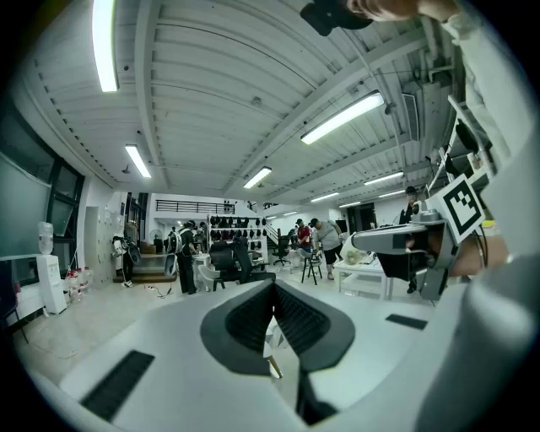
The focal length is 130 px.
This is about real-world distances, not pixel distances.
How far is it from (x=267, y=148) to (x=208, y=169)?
166.4 centimetres

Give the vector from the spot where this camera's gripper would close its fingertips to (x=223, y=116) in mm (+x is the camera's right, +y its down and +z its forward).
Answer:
(-677, -1498, 1389)

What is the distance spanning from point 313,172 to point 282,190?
142.9cm

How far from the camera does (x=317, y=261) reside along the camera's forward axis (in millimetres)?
2726

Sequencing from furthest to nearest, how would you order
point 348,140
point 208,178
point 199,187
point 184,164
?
1. point 199,187
2. point 208,178
3. point 184,164
4. point 348,140

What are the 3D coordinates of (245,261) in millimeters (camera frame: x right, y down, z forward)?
(-413, 755, 2055)

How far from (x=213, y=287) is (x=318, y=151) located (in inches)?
120.99

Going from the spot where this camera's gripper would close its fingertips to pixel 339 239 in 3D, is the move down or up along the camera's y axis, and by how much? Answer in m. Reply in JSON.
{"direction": "down", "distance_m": 0.457}

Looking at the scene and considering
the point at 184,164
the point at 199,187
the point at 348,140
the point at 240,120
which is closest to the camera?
the point at 240,120

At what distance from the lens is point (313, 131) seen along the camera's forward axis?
1.50m

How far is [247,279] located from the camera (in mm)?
1978

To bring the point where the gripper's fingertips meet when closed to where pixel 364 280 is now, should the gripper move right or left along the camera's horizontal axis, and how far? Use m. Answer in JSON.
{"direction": "right", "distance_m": 1.151}

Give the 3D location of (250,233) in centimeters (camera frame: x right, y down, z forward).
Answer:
(-66.1, 54.9, 425.3)

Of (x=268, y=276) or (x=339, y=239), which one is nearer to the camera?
(x=268, y=276)

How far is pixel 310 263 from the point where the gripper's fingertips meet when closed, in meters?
2.82

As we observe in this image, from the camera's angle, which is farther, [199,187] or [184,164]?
[199,187]

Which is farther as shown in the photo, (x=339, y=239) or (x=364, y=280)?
(x=339, y=239)

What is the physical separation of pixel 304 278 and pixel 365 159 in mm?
3426

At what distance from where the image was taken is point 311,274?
3249 mm

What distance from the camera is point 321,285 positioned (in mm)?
2580

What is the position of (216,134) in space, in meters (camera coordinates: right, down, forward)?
(-0.895, -1.389, 1.835)

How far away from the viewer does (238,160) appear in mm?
2707

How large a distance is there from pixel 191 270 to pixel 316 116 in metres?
3.55

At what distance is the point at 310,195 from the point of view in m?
5.06

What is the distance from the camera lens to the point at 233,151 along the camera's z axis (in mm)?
2346

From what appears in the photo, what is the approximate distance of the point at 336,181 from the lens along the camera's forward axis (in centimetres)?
405.5

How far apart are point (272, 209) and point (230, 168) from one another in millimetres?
2801
